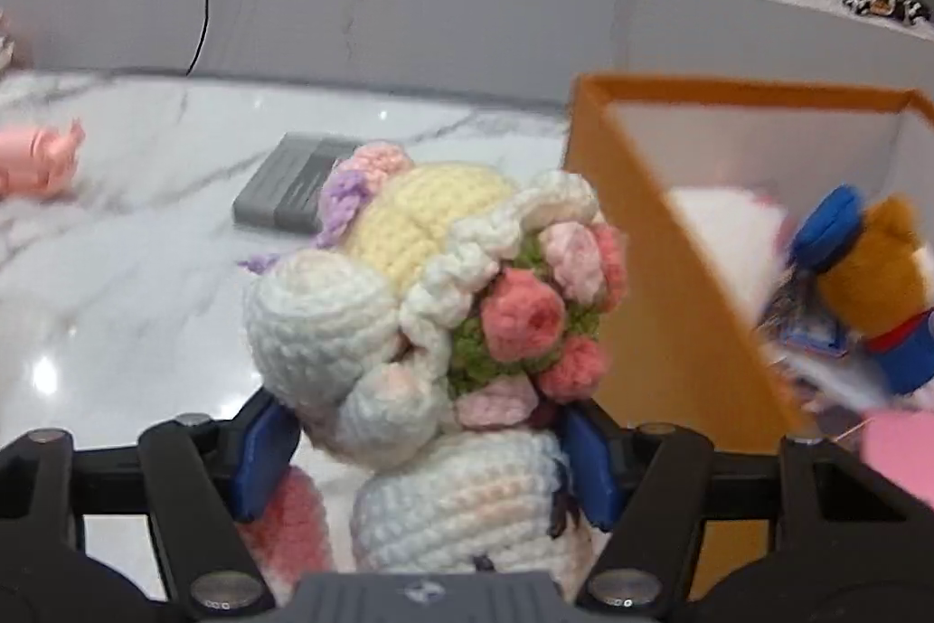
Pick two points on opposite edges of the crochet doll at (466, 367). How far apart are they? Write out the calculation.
Real size ≈ 5.8 cm
Opposite edges: (249, 341), (596, 384)
Apparent size = sqrt((596 - 249)^2 + (384 - 341)^2) = 350 px
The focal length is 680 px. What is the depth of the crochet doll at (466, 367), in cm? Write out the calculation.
Distance from the camera = focal length * real size / apparent size = 680 * 5.8 / 350 = 11.3 cm
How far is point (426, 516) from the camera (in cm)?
10.1
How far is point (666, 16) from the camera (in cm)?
121.4
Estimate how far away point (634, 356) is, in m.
0.233
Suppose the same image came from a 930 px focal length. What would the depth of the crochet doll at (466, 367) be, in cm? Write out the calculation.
Distance from the camera = focal length * real size / apparent size = 930 * 5.8 / 350 = 15.4 cm
